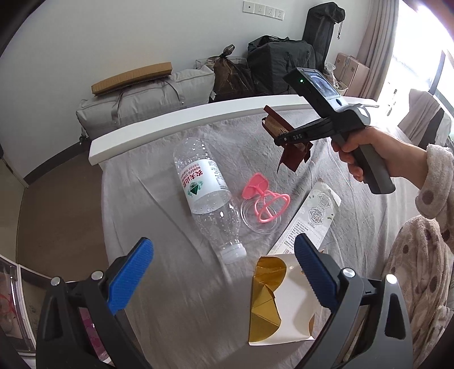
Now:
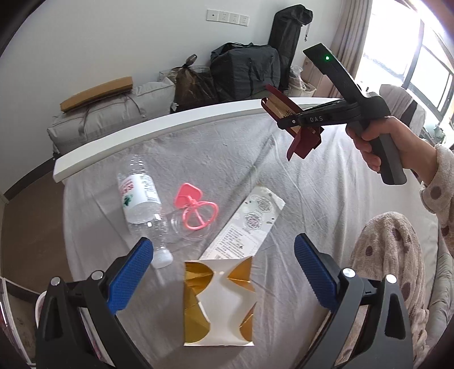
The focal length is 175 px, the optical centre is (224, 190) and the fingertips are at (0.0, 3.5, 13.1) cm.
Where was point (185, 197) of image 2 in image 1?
[253, 188]
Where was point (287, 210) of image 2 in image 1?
[343, 207]
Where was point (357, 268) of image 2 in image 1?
[395, 264]
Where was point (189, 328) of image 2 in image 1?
[255, 327]
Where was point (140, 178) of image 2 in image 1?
[208, 164]
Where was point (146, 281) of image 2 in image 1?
[210, 278]
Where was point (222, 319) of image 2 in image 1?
[289, 315]
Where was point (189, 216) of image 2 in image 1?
[259, 208]
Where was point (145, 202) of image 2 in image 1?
[219, 191]
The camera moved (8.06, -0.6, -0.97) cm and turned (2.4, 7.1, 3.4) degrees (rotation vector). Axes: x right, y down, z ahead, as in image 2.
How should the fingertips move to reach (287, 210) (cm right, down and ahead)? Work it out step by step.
Match in image 1: (343, 207)
Lens distortion: too large to triangulate
Depth ≈ 32.9 cm
Right of the camera ≈ 12.4 cm
Down from the camera ≈ 4.0 cm
Offset = (right, down, depth) − fingertips = (12.4, 4.0, 32.9) − (0.0, 3.5, 13.1) = (12.4, 0.5, 19.8) cm
Between the fingers? no
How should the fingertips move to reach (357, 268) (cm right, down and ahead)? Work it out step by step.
Match in image 1: (395, 264)
Lens distortion: too large to triangulate
Depth ≈ 20.6 cm
Right of the camera ≈ 22.2 cm
Down from the camera ≈ 13.0 cm
Offset = (right, down, depth) − fingertips = (22.2, 13.0, 20.6) − (0.0, 3.5, 13.1) = (22.2, 9.5, 7.5) cm
Between the fingers? no
